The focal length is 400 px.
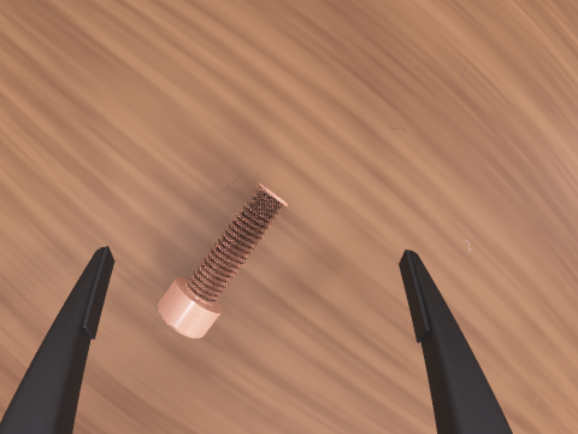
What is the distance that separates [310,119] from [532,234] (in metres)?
0.103

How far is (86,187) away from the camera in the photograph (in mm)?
130

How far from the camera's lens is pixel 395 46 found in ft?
0.446

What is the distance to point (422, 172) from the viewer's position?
139 mm

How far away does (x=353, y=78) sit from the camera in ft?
0.444

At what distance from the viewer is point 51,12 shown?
0.408 feet

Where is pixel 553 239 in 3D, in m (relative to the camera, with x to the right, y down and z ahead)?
(0.114, 0.009, 0.146)

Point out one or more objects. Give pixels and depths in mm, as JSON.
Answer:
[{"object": "bolt", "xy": [218, 269], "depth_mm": 122}]

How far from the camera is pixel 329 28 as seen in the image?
0.134m

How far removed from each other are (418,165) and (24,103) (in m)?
0.151

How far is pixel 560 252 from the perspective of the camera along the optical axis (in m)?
0.147

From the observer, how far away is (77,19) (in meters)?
0.126

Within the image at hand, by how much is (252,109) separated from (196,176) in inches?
1.18

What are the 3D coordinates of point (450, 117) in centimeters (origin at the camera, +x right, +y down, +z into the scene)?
(6.1, -3.7, 13.9)

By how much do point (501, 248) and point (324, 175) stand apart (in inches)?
3.06
